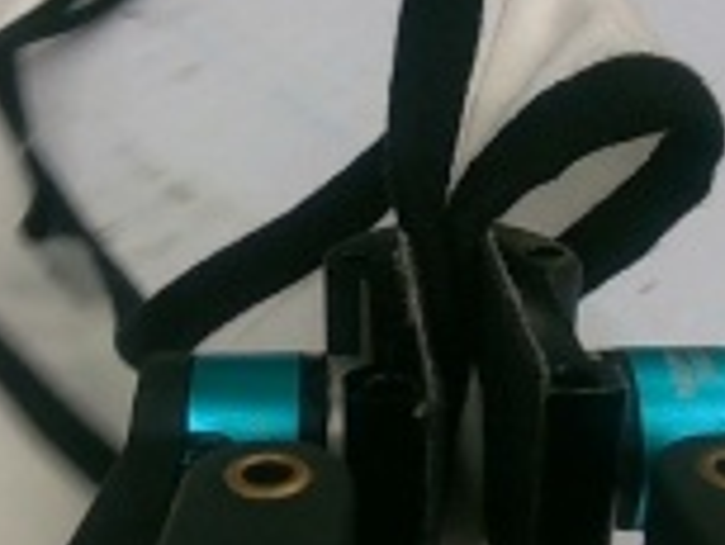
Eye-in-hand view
**Pixel (267,509) closer than 3 centimetres to the lens?
[A] No
[B] Yes**
A

**What is the depth value of pixel (348,120)?
[A] 45.6 centimetres
[B] 84.4 centimetres
[C] 24.6 centimetres
[D] 156.3 centimetres**
C

**camera to pixel (229,277) distance pls
[A] 19.4 centimetres
[B] 69.3 centimetres
[C] 29.6 centimetres
[D] 45.3 centimetres**
A

**So which is further, pixel (229,471) or pixel (381,267)?
[A] pixel (381,267)
[B] pixel (229,471)**
A

**Length of the straight line joining pixel (348,120) and pixel (267,106)?
[A] 0.5 centimetres
[B] 2.0 centimetres
[C] 4.2 centimetres
[D] 1.0 centimetres**
B

**Where along the depth axis is pixel (206,471), counting from the camera?
[A] 7.4 centimetres
[B] 3.6 centimetres
[C] 5.1 centimetres**
A

**What's the camera's distance to pixel (267,106)?
[A] 35.9 centimetres
[B] 17.4 centimetres
[C] 25.0 centimetres
[D] 51.7 centimetres**
C

**Please give distance of pixel (381,267) from pixel (206,471).
[A] 1.1 centimetres
[B] 2.6 centimetres
[C] 1.7 centimetres
[D] 4.1 centimetres**
D

